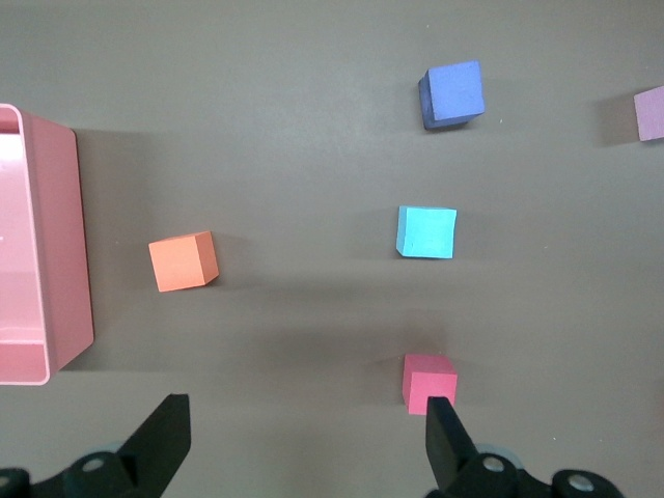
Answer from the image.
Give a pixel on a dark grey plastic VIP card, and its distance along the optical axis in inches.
This image doesn't seem to have a dark grey plastic VIP card in it.

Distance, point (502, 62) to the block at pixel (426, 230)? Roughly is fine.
Looks like 9 in.

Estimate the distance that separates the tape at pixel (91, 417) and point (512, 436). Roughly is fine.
I don't see any tape in this image.

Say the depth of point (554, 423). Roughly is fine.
23 in or so.

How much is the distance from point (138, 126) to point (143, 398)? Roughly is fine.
Straight line: 15 in.

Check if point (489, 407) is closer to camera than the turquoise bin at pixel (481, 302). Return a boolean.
I can't spot any turquoise bin.

